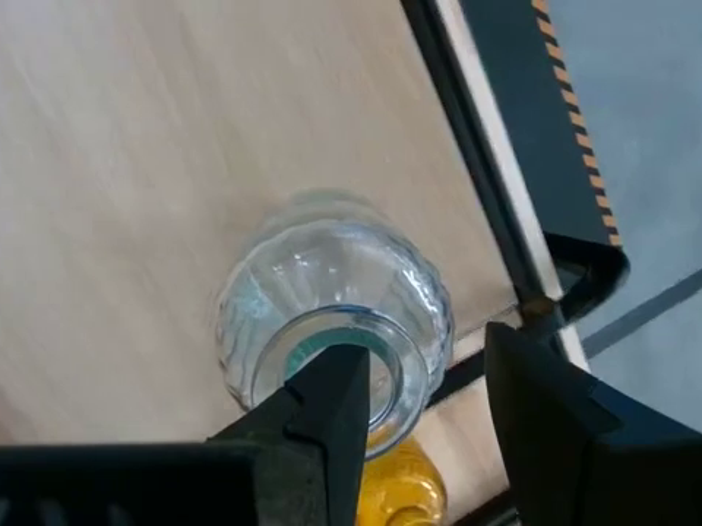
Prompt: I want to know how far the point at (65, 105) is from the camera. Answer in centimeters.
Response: 16.7 cm.

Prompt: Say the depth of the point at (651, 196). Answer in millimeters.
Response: 1348 mm.

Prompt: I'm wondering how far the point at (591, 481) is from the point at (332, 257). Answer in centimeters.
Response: 9.1 cm.

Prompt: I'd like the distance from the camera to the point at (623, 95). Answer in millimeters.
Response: 1276 mm.

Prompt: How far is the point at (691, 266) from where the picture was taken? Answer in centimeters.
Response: 142.0 cm.

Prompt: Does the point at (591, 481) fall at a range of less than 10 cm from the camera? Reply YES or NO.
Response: YES.

